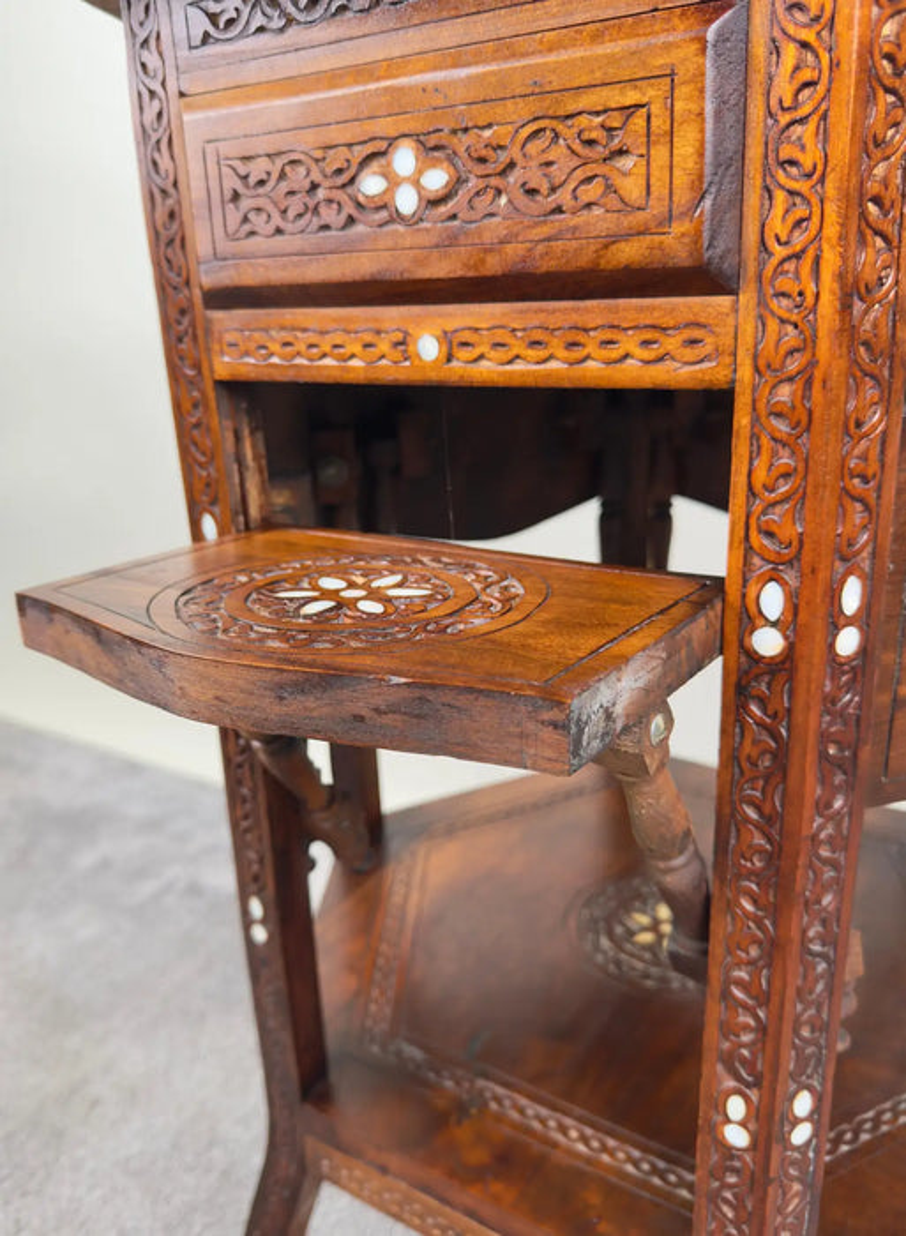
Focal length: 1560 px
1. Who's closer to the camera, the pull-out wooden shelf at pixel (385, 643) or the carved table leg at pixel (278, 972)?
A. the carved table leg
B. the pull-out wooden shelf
B
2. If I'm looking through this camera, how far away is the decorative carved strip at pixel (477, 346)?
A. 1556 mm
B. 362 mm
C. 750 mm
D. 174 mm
C
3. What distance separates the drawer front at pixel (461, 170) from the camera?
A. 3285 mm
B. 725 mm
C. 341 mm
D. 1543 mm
B
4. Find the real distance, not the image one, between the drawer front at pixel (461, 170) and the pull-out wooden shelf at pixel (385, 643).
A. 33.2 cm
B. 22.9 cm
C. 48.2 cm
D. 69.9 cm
B
